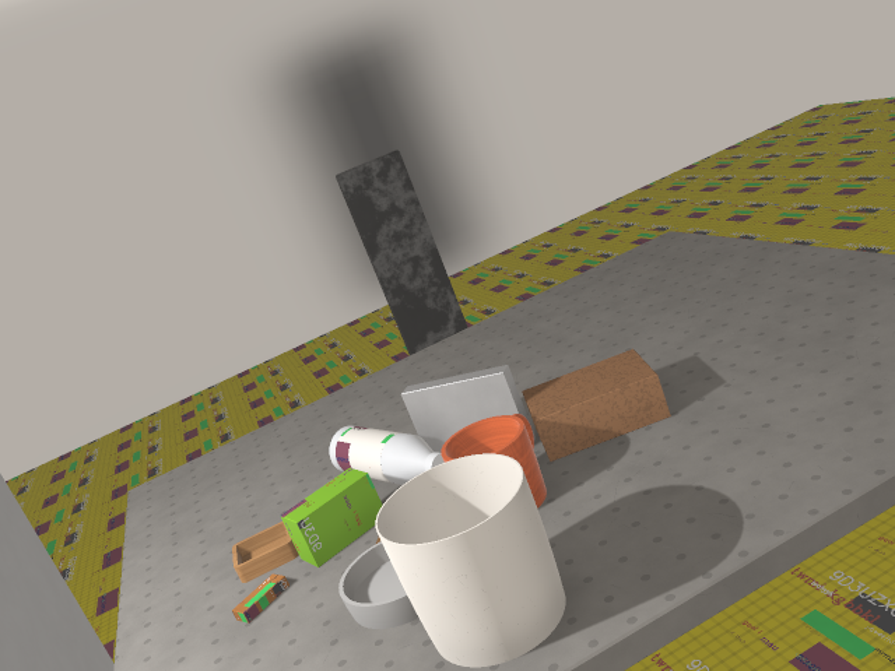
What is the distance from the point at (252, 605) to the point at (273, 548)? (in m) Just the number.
0.093

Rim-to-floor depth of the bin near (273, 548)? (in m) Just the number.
0.016

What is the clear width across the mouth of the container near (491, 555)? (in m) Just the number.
0.128

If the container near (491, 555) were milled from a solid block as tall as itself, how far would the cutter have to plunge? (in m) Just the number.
0.121

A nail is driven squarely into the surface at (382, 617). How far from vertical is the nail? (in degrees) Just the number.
85

